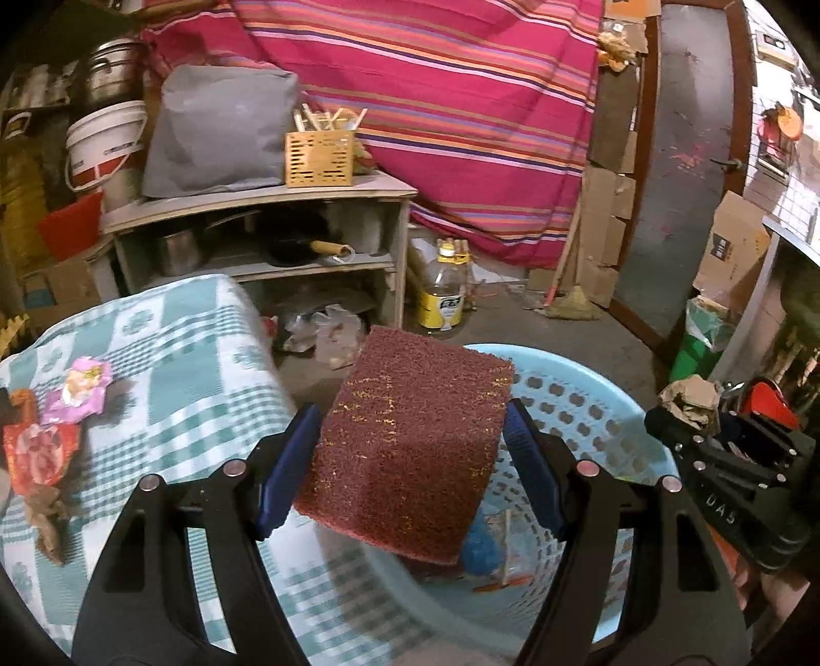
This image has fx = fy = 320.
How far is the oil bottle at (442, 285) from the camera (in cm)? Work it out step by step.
Real size ≈ 15.5 cm
Endpoints: (423, 282), (466, 289)
Size in pixels = √((466 - 423)² + (289 - 282)²) = 44 px
Distance from the camera = focal length · real size / size in pixels = 320 · 15.5 / 44 = 112.7 cm
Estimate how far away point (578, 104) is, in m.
0.989
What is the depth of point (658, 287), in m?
1.144
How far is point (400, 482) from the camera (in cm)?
9.3
